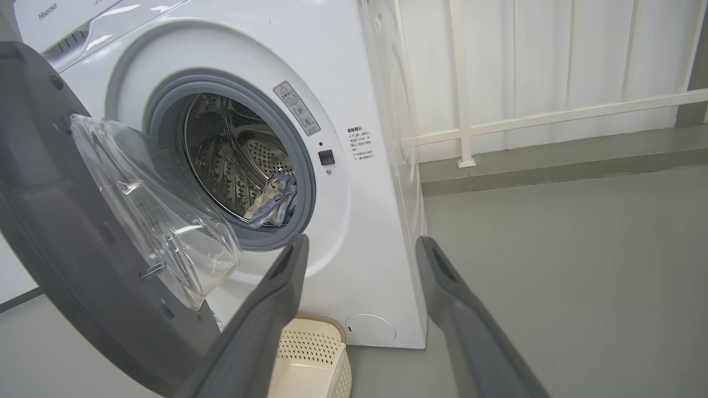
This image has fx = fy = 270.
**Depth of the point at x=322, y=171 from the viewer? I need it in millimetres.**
That's 415mm.

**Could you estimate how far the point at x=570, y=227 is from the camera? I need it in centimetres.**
It's 78.1cm away.

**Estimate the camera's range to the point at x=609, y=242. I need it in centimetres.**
I'd say 68.8cm.

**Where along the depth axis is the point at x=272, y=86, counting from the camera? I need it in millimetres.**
Around 368mm.

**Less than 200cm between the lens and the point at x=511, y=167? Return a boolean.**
True

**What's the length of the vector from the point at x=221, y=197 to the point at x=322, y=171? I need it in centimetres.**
Just about 41.9cm.

